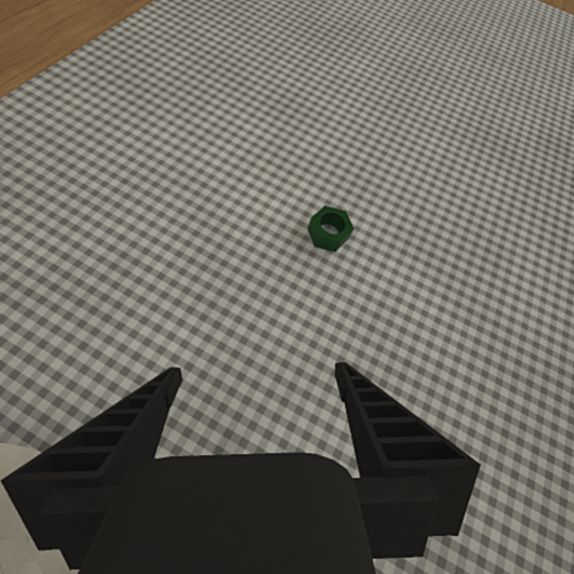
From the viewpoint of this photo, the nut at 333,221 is 219 mm away.
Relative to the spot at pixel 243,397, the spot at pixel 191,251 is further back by 32 mm.
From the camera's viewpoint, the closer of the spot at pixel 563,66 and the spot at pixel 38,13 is the spot at pixel 563,66.
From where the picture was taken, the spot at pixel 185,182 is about 223 mm away.
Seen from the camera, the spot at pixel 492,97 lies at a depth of 313 mm.
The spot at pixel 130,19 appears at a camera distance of 290 mm.
